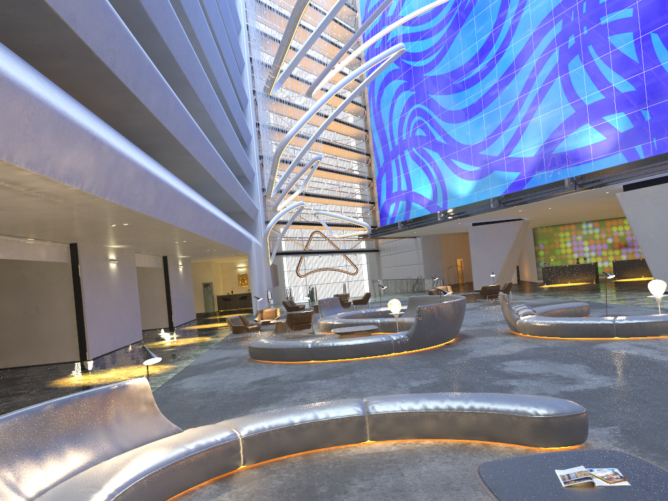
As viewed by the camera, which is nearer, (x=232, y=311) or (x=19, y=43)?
(x=19, y=43)

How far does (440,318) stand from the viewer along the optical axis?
12.7 meters

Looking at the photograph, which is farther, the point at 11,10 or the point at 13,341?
the point at 13,341

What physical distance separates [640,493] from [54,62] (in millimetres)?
12714

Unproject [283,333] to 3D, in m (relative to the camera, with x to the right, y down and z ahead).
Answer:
(-1.69, 2.12, 19.36)

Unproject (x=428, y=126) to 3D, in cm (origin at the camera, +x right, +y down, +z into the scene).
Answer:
(578, -879, 3544)

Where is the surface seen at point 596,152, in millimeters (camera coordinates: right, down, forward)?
(10579, -4725, 23294)

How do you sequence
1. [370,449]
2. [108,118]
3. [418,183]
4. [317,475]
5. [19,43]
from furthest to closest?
1. [418,183]
2. [108,118]
3. [19,43]
4. [370,449]
5. [317,475]

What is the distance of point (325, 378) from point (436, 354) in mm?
2745

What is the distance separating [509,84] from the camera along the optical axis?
2794cm

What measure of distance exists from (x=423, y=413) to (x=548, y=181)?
73.9 ft

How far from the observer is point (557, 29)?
24.7m

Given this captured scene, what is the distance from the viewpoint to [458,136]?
3248 cm

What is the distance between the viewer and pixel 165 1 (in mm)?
14809

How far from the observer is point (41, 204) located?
9.65 m

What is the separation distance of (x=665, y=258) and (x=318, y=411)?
64.0 feet

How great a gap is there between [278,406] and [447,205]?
1082 inches

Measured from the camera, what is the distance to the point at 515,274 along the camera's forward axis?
1569 inches

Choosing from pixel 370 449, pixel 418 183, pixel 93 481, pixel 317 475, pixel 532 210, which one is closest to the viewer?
pixel 93 481

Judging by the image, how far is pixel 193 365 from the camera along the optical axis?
44.6 feet

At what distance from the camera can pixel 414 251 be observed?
50.0 m

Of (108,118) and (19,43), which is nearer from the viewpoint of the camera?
(19,43)

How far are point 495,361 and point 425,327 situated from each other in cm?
228
